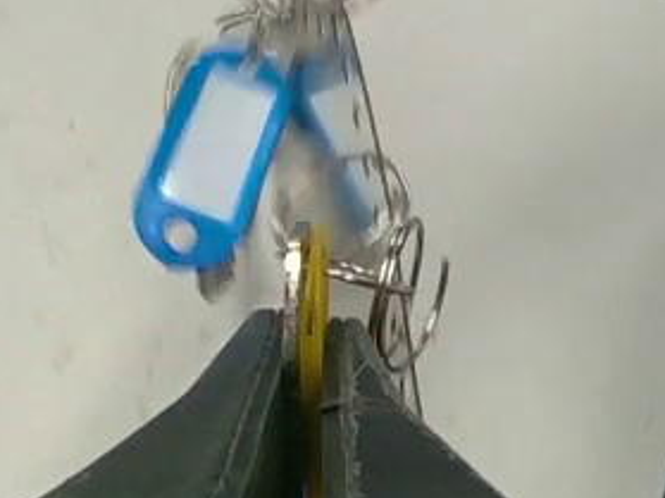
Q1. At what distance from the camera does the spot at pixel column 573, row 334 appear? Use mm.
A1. 484 mm

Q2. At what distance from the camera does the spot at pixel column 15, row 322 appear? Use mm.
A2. 456 mm

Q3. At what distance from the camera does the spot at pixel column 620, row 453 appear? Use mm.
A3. 444 mm

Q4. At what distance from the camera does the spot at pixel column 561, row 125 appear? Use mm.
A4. 580 mm

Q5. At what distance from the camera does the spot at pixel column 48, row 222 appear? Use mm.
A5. 494 mm

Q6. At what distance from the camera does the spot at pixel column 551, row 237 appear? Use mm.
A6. 522 mm

